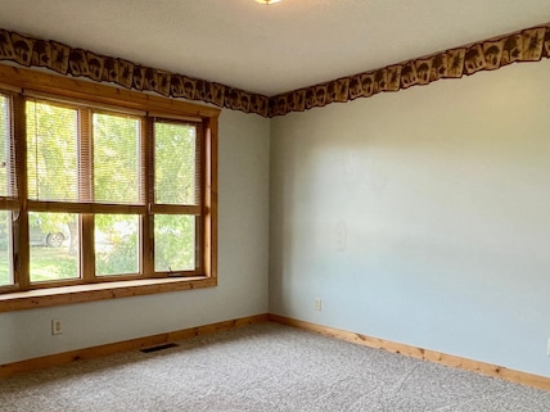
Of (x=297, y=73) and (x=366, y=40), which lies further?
(x=297, y=73)

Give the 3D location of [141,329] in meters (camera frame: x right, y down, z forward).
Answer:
(-1.22, 1.14, 3.93)

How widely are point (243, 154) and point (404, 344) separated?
8.27 ft

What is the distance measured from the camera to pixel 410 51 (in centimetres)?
366

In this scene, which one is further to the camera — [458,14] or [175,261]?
[175,261]

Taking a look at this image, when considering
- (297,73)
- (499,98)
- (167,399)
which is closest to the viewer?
(167,399)

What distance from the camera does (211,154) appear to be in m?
4.53

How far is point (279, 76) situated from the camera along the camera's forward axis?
14.1ft

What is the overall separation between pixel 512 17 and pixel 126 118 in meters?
3.11

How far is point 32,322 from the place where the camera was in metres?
3.27

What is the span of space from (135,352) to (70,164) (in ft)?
5.58

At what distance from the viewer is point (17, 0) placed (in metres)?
2.79

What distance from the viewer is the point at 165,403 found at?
2.68 meters

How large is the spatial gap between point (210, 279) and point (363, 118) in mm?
2174

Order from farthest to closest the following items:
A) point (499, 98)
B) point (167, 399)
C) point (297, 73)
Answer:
point (297, 73) → point (499, 98) → point (167, 399)

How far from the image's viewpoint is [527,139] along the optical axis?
3.21 m

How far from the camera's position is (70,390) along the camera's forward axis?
2.86 m

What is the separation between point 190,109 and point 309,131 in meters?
1.23

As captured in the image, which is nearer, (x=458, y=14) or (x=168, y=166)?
(x=458, y=14)

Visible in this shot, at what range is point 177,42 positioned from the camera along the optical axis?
3454mm

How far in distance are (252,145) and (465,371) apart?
120 inches

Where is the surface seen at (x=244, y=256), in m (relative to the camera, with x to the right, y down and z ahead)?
(-0.33, 0.56, 4.80)

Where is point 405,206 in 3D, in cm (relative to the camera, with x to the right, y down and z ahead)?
(114, 1, 388)
